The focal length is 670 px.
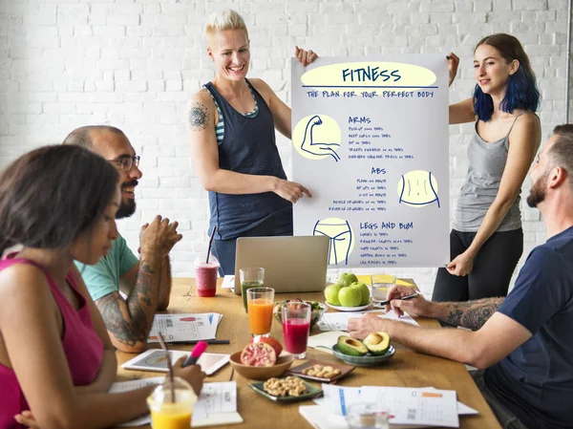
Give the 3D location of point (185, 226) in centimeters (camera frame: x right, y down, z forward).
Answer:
(-66, 8, 441)

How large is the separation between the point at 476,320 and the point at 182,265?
8.91 ft

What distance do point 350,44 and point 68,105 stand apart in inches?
73.4

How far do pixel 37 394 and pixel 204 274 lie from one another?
1.18 meters

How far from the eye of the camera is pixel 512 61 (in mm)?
3027

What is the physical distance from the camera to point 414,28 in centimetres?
427

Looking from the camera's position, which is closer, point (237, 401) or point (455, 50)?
point (237, 401)

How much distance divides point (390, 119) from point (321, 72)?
1.24 feet

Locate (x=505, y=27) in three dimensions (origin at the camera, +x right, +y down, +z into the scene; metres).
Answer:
(1.39, -1.18, 4.25)

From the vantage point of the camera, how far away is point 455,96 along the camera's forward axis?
430 centimetres

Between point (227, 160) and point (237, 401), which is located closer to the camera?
point (237, 401)

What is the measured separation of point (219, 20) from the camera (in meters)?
2.89

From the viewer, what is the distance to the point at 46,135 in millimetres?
4426

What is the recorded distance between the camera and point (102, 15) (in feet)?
14.1

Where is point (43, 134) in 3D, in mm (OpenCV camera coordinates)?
(-1599, -528, 4422)

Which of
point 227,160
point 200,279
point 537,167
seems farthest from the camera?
point 227,160

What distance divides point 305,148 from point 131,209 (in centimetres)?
111

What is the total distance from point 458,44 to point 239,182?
83.0 inches

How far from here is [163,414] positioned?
115 cm

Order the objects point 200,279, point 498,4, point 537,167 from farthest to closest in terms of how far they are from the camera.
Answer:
point 498,4
point 200,279
point 537,167

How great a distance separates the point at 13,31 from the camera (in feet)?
14.3

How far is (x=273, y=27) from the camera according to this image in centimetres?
427

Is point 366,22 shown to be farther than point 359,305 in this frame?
Yes
